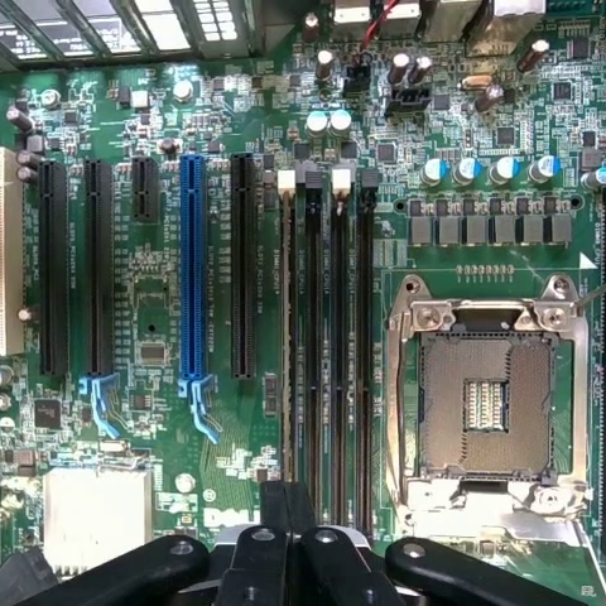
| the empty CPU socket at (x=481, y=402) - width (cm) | 4.9 |
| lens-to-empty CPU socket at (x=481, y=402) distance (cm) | 19.7 |
